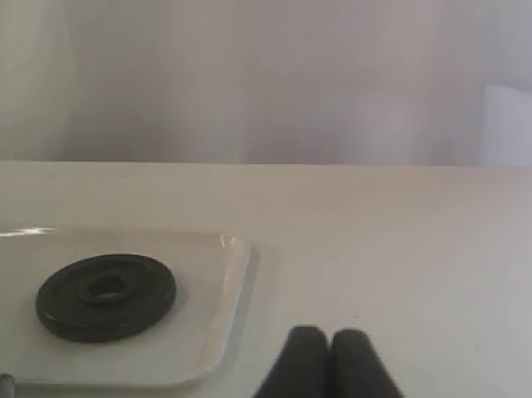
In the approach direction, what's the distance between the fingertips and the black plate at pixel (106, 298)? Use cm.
Around 32.5 cm to go.
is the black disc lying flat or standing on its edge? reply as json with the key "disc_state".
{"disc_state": "lying flat"}
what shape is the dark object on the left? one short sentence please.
it's a round disc with a smaller circle in the middle.
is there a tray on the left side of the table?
yes, there's a pale one
